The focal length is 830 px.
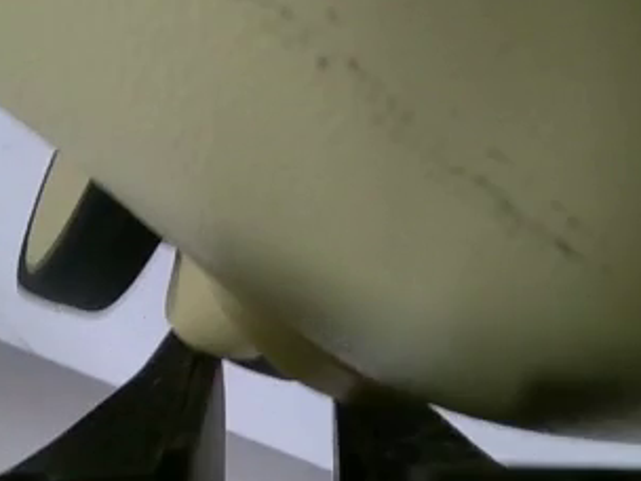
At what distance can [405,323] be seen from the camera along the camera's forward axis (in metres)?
0.076

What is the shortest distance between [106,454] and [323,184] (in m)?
0.037

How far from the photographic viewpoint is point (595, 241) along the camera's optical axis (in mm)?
63

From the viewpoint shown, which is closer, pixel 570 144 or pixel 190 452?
pixel 570 144

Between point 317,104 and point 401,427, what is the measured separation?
0.043 m

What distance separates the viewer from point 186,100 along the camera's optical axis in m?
0.061

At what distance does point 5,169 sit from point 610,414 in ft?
1.366

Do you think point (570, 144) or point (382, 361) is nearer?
point (570, 144)

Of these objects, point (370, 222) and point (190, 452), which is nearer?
point (370, 222)

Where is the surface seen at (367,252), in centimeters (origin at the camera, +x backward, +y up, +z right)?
(-6.9, -0.1, 0.4)

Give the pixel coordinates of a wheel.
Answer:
(85, 241)

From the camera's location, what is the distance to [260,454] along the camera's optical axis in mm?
602

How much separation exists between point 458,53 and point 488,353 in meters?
0.031

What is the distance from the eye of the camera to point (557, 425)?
8.4cm

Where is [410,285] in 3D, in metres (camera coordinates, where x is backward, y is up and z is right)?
(-0.071, -0.004, 0.008)

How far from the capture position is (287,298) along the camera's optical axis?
0.079 m

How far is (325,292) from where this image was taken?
7.6cm

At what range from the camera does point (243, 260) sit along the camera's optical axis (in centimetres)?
7.5
